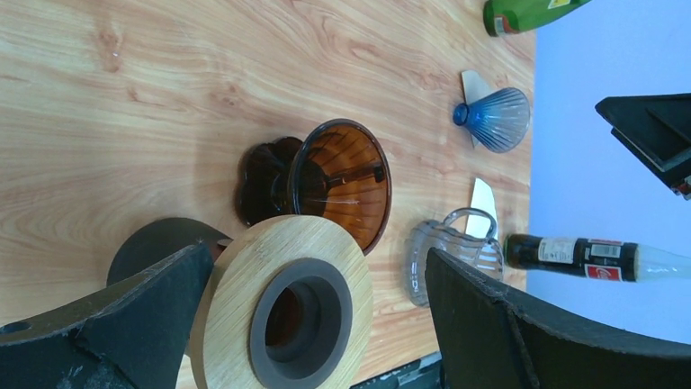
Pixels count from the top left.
<question>how far is the hand from the amber dripper at the finger tips
Measure in centimeters.</question>
<answer>19.2 cm</answer>
